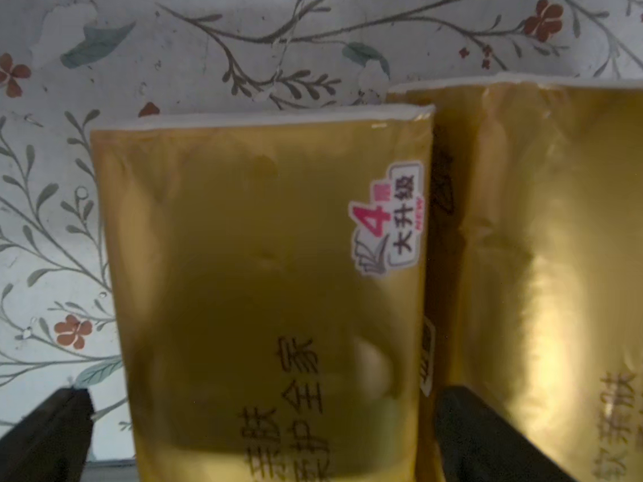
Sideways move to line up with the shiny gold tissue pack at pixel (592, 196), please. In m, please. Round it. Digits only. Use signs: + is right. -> +0.07
